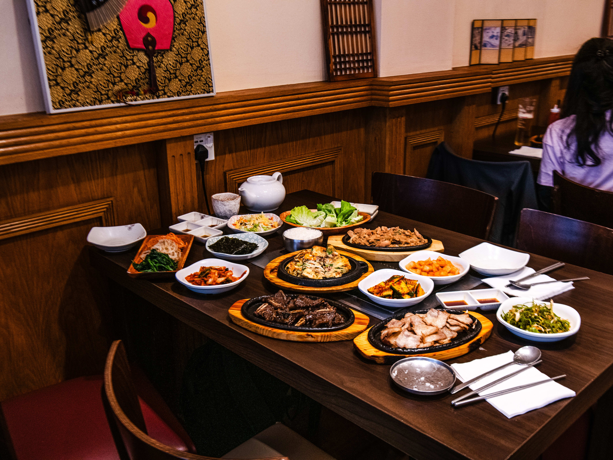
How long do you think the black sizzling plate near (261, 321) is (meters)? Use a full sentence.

The true length of the black sizzling plate near (261, 321), not its pixel size, is 0.23 meters.

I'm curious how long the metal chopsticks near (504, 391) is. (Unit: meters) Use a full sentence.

The longest visible dimension of the metal chopsticks near (504, 391) is 0.20 meters.

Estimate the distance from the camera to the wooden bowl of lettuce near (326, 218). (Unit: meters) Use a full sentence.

The distance from the camera to the wooden bowl of lettuce near (326, 218) is 2.17 meters.

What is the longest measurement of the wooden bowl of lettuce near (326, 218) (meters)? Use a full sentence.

Measured end to end, the wooden bowl of lettuce near (326, 218) is approximately 0.24 meters.

